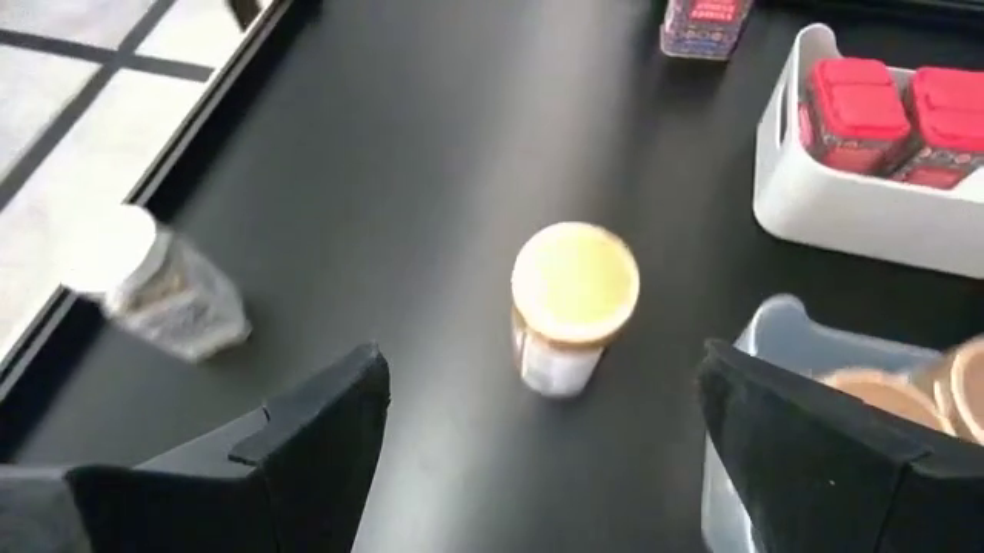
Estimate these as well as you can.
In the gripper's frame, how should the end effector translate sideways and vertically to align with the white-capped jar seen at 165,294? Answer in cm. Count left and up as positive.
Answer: (+19.0, -4.2)
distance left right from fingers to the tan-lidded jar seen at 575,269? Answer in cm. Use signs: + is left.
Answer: -2.6
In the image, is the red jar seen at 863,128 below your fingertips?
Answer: no
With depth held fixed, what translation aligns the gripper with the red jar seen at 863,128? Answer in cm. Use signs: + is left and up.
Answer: (-21.5, +4.1)
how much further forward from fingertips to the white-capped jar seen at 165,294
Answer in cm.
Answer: 15.1
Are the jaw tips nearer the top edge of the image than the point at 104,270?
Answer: no
